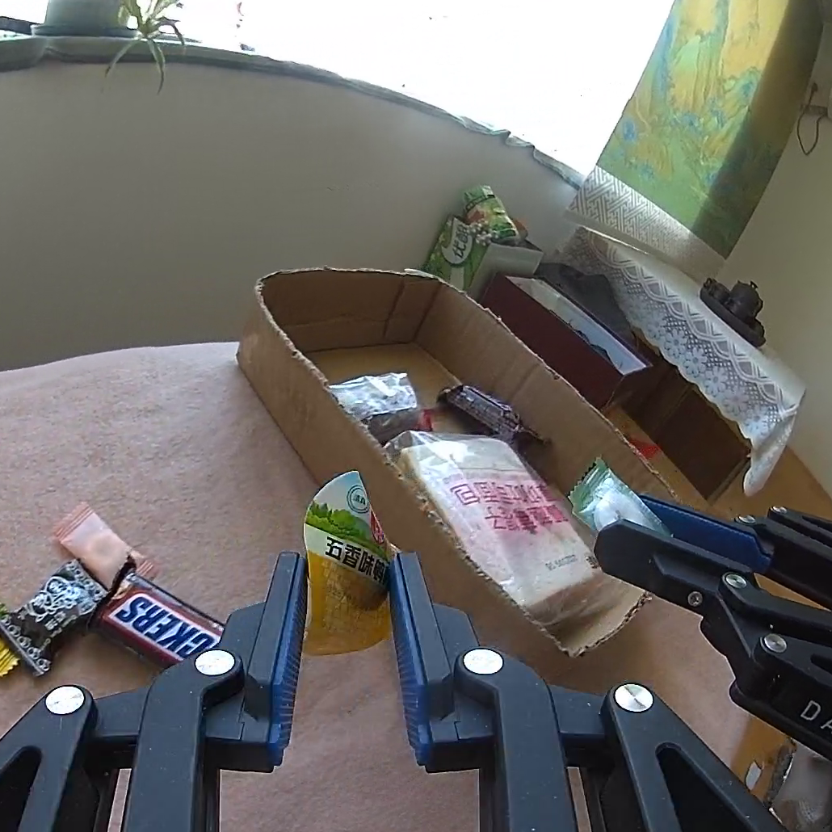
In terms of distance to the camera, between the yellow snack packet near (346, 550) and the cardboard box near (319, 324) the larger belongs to the cardboard box.
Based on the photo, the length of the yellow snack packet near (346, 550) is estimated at 4.4 centimetres.
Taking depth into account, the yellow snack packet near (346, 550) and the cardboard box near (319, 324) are 24.6 centimetres apart.
